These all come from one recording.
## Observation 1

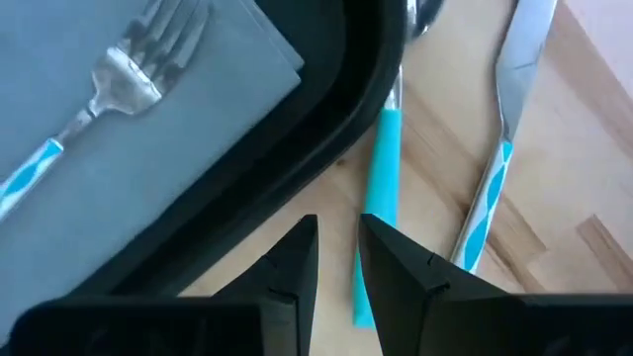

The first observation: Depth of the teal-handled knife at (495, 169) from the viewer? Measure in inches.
Looking through the camera, the teal-handled knife at (495, 169) is about 6.1in away.
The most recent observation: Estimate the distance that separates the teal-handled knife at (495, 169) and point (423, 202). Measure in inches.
Going straight from the teal-handled knife at (495, 169) to point (423, 202) covers 1.4in.
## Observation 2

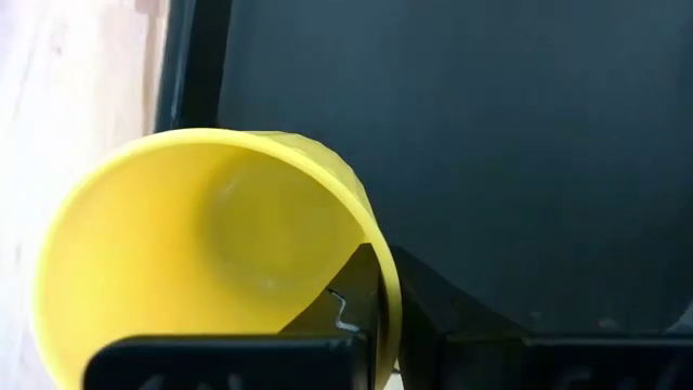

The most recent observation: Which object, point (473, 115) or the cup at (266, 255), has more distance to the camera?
Between point (473, 115) and the cup at (266, 255), the greater distance from the camera belongs to point (473, 115).
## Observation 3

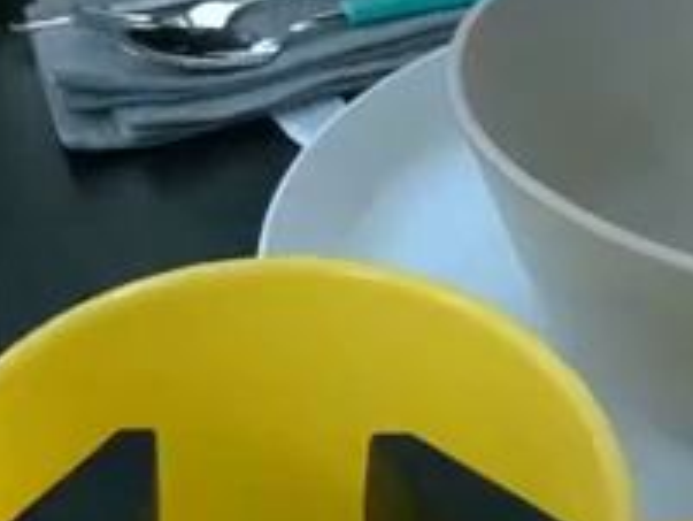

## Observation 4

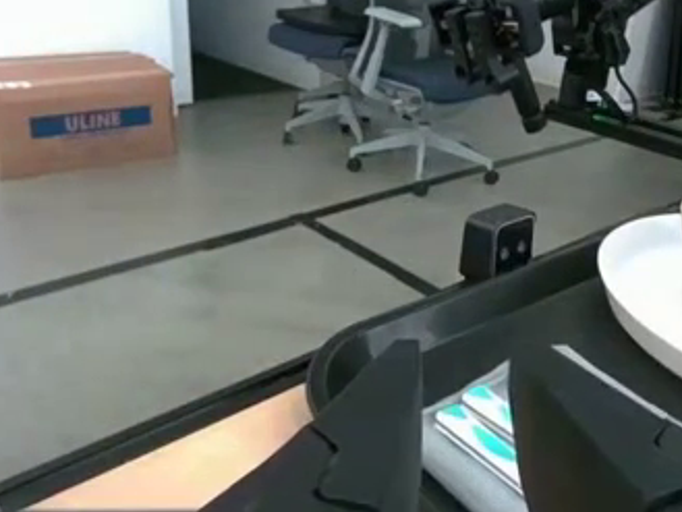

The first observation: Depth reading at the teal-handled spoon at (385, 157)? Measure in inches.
The teal-handled spoon at (385, 157) appears at a camera distance of 5.9in.
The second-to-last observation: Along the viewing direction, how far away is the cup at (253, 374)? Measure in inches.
In camera coordinates, the cup at (253, 374) has a depth of 7.2in.
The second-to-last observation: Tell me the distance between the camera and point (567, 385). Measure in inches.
From the look of it, point (567, 385) is 6.3in from the camera.
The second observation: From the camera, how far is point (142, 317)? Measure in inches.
From the lens, point (142, 317) is about 4.3in away.
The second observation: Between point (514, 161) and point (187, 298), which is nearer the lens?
Of point (187, 298) and point (514, 161), the lower depth value goes to point (187, 298).
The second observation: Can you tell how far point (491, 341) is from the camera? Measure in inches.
The estimated depth of point (491, 341) from the camera is 1.7in.
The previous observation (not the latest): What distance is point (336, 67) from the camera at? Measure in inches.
From the look of it, point (336, 67) is 15.6in from the camera.
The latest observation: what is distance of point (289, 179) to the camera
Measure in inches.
The distance between the camera and point (289, 179) comes out to 104.7in.
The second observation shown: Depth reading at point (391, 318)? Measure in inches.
The distance between the lens and point (391, 318) is 3.2in.
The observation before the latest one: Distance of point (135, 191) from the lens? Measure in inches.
Seen from the camera, point (135, 191) lies at a depth of 13.9in.
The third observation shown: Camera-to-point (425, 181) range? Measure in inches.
The distance from the camera to point (425, 181) is 13.0in.
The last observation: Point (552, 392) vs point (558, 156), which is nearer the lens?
When point (552, 392) and point (558, 156) are compared by distance to the camera, the closer is point (552, 392).
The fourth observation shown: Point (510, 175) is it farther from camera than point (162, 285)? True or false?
True
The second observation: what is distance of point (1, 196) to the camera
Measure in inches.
The estimated depth of point (1, 196) from the camera is 7.3in.
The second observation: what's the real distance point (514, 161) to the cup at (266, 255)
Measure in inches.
The vector from point (514, 161) to the cup at (266, 255) has a length of 5.3in.
